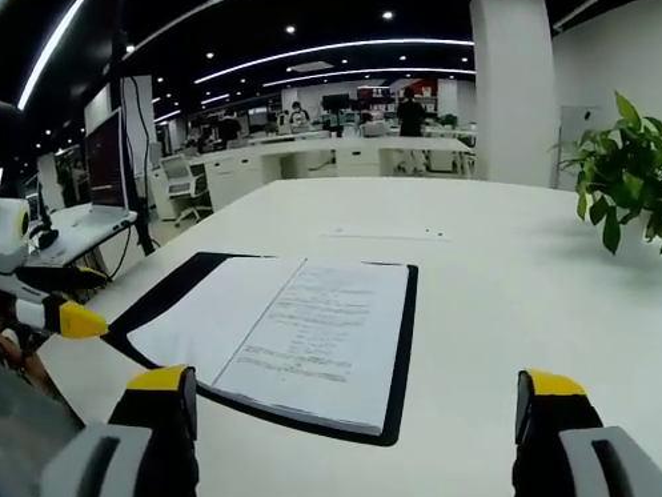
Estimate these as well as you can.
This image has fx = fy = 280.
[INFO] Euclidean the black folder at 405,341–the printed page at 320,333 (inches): 4
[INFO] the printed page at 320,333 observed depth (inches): 13
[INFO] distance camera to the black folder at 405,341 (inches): 12
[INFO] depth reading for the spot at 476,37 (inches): 83
